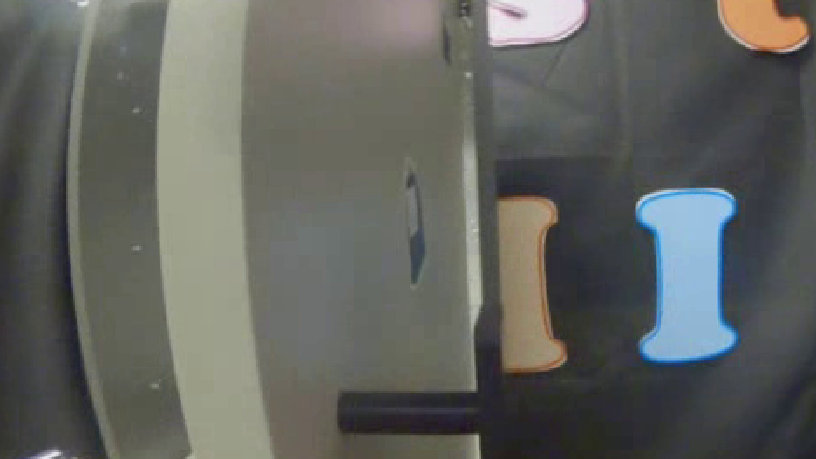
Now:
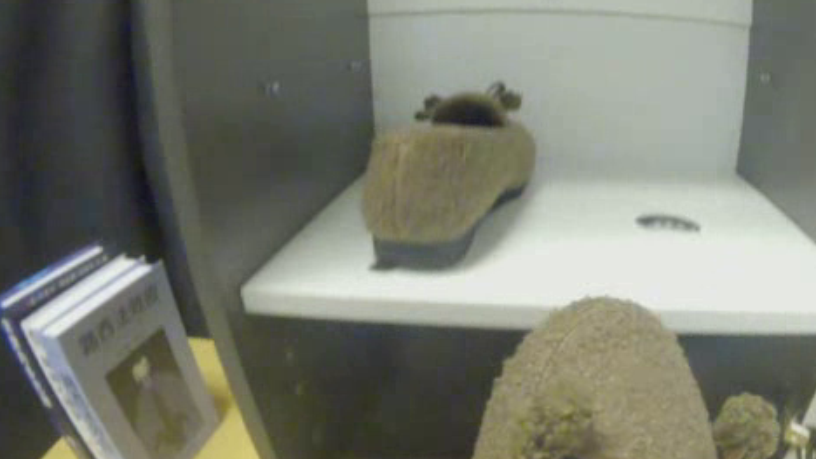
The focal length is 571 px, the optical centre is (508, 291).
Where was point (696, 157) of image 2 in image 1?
hidden
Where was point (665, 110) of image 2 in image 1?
hidden
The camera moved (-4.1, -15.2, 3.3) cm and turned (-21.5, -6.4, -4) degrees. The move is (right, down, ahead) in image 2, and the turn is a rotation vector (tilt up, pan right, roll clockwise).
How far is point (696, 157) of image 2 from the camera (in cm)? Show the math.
Same point in image 1: hidden, so can't triangulate
Depth by eye ≈ 50.3 cm
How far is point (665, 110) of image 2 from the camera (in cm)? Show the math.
Same point in image 1: hidden, so can't triangulate
Depth by eye ≈ 48.3 cm
